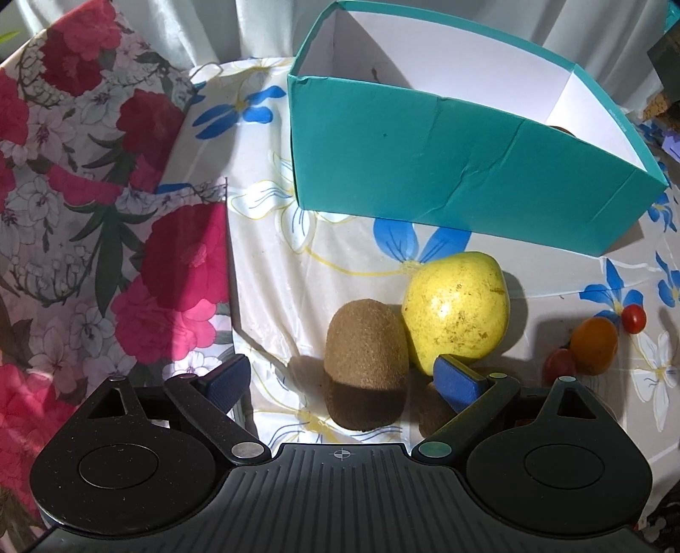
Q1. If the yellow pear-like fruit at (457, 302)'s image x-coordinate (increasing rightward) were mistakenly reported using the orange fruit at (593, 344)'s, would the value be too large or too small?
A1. Too large

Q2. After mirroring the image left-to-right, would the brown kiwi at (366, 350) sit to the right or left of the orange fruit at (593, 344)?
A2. Right

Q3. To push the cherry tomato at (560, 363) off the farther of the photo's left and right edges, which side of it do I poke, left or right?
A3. Right

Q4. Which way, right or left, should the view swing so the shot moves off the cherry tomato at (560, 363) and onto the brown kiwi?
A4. Left

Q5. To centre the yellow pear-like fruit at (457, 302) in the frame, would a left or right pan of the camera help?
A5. Right

